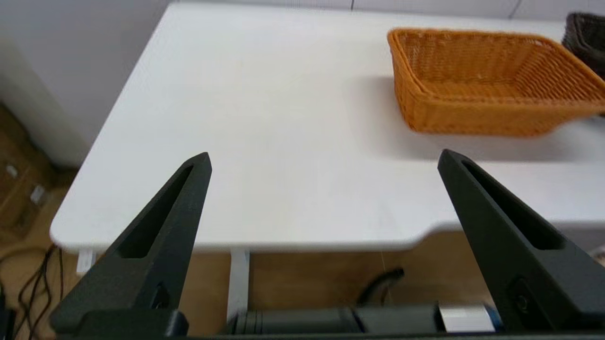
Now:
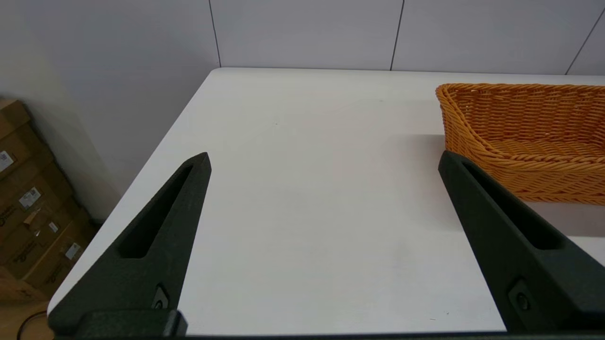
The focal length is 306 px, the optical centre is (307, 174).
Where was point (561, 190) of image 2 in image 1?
[480, 125]
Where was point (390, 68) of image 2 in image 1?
[351, 5]
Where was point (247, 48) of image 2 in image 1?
out of view
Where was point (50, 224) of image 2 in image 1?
[7, 167]
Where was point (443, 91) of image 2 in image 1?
[393, 36]
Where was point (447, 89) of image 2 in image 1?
[397, 35]
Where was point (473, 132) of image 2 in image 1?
[413, 76]
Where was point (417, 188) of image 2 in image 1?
[366, 125]
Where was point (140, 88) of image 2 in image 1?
[89, 21]
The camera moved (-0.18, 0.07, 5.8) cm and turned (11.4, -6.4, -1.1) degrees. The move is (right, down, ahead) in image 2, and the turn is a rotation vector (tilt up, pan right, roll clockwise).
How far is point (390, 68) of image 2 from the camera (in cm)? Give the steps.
In image 1: (351, 5)
Lens distortion: small
With the camera's turn undone = (351, 5) rotated by (-11.4, 6.4, 1.1) degrees = (384, 76)
Disparity in y = 76 - 68 = 8 px, too small to triangulate
Depth ≈ 69.4 cm
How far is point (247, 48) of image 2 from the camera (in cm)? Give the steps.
In image 1: out of view, so can't triangulate
Depth ≈ 66.4 cm
